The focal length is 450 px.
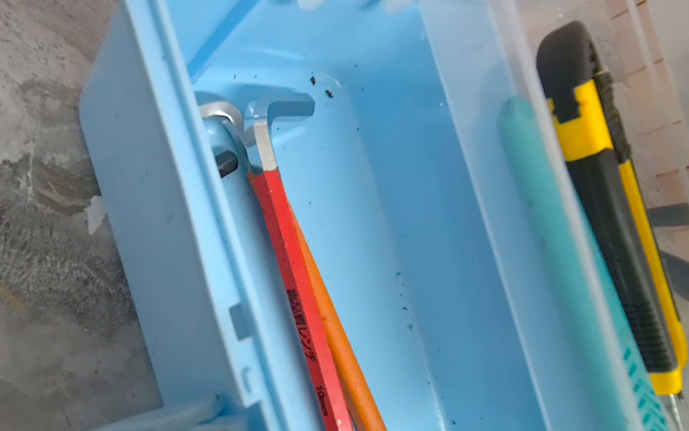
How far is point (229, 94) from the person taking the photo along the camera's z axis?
0.18m

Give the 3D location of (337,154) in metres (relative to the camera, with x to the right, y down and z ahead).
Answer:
(-0.005, -0.026, 0.223)

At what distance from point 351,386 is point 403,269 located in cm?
6.7

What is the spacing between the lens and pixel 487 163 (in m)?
0.15

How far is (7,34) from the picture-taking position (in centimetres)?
13.4

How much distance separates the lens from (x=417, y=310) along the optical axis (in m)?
0.23

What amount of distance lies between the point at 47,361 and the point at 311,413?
0.337 feet

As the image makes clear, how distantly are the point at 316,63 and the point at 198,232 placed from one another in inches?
5.51

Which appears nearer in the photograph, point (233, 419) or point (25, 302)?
point (233, 419)

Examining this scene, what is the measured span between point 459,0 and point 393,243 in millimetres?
113

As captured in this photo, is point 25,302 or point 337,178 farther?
point 337,178

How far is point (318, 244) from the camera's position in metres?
0.20

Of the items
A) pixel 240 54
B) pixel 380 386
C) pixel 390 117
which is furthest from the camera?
pixel 390 117

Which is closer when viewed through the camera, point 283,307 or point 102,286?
point 102,286

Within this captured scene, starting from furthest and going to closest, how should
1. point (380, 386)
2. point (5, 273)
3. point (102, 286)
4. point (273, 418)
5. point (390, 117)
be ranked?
point (390, 117) → point (380, 386) → point (102, 286) → point (5, 273) → point (273, 418)

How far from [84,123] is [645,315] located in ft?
0.63

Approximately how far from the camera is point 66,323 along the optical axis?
0.13m

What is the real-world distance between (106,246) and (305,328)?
7.9cm

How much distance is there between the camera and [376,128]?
0.769ft

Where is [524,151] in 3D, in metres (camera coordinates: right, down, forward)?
(0.046, -0.015, 0.140)

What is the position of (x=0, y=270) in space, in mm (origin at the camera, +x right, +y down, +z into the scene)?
(-102, 15, 116)

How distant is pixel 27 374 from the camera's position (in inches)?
4.49

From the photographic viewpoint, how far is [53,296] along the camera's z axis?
125mm
